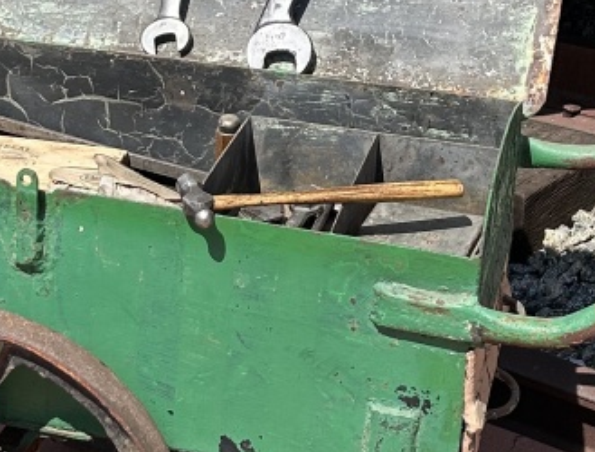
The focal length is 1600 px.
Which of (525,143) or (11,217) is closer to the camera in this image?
(11,217)

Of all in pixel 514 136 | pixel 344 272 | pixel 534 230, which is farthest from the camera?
pixel 534 230

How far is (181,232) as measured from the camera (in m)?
2.72

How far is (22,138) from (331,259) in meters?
1.20

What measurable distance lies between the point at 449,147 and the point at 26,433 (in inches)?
42.4

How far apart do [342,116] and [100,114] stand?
61cm

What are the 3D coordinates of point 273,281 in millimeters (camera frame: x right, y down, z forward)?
(-40, 94, 2717)

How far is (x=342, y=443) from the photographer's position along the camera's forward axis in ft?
9.16

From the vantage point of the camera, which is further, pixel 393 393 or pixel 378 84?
pixel 378 84

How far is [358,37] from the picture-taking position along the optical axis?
3672 millimetres

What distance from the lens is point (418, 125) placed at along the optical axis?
3.60m

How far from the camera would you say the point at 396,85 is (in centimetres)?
357

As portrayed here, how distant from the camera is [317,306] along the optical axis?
2710 mm

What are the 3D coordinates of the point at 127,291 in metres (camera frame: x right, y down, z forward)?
(-0.30, 0.11, 2.78)

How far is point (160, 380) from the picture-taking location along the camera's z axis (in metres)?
2.83

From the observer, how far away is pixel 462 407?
8.89 ft

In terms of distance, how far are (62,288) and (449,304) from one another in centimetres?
69

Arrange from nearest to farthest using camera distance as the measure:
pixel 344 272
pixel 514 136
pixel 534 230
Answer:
pixel 344 272 → pixel 514 136 → pixel 534 230

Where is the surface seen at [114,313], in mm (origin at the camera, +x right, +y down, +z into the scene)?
(-320, 154, 2807)

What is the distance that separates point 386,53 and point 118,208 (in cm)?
110

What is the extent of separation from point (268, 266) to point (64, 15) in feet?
4.43

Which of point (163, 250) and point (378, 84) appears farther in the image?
point (378, 84)

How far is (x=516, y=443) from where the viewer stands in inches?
153
